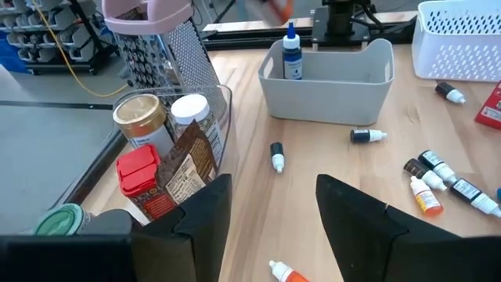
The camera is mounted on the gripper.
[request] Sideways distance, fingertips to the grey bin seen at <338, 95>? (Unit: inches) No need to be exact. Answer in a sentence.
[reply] The side-to-side move that centers the gripper on the grey bin is 4 in right.
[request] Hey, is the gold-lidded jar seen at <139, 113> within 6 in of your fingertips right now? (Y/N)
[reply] N
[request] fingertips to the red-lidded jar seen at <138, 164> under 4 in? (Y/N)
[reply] N
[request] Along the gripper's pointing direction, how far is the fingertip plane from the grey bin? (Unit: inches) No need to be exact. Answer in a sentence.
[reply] The approach depth from the fingertips to the grey bin is about 10 in.
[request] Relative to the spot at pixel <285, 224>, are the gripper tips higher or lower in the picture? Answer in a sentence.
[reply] In the picture, the gripper tips appear higher than the spot at pixel <285, 224>.
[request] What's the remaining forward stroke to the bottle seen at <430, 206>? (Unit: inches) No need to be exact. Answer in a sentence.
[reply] Along the tool axis, the bottle seen at <430, 206> sits beyond the tool tip by 5 in.
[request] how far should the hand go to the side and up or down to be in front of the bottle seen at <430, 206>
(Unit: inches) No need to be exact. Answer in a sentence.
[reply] The sideways and vertical offset from the gripper's axis to the bottle seen at <430, 206> is 7 in right and 4 in down.
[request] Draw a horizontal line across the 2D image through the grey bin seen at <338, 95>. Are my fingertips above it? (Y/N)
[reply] N.
